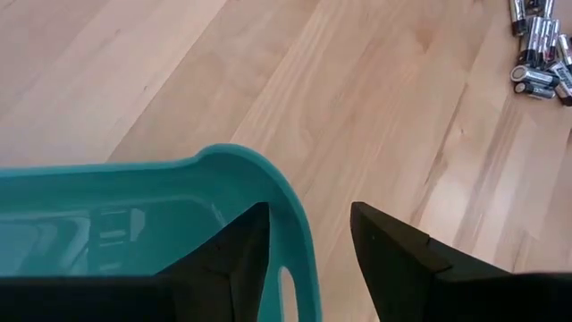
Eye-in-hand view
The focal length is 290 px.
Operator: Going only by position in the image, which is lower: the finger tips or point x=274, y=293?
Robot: point x=274, y=293
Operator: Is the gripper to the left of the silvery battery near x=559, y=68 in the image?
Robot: yes
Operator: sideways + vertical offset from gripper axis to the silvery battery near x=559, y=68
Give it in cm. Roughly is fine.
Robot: right by 25 cm, up by 5 cm
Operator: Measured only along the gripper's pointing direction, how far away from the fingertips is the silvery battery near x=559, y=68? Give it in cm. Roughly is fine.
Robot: ~19 cm
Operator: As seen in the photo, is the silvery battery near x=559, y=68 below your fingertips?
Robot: no
